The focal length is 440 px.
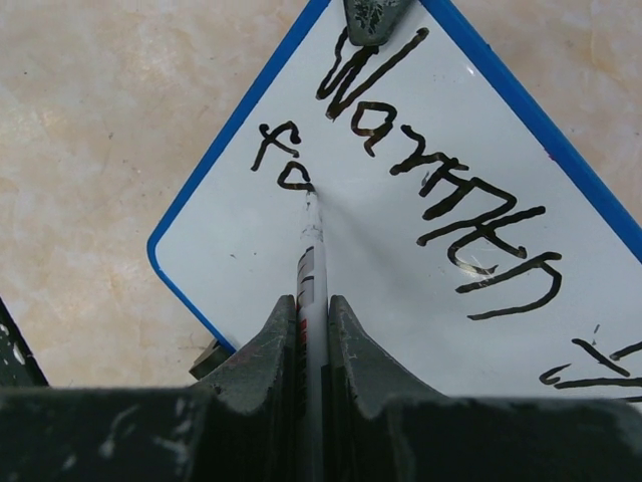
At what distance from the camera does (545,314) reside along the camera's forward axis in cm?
15.8

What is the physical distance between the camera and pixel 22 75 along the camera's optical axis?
0.916 ft

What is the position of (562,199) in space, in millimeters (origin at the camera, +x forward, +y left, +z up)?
(137, -78, 13)

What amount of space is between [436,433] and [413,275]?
0.486 ft

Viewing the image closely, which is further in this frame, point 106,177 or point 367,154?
point 106,177

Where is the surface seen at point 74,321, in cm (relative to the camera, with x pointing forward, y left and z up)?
(27.9, 15.8, -5.2)

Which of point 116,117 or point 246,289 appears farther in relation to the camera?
point 116,117

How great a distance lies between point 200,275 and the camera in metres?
0.24

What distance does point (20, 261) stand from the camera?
277 millimetres

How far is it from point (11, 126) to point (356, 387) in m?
0.31

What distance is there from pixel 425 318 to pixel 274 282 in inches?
2.99

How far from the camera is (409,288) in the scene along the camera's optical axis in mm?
180

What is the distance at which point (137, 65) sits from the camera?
11.32 inches

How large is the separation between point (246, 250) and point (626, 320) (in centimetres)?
15.9

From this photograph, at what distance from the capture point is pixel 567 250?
5.67 inches

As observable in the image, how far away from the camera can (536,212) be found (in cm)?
14.3

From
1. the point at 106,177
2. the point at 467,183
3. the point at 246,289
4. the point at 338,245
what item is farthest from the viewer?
the point at 106,177
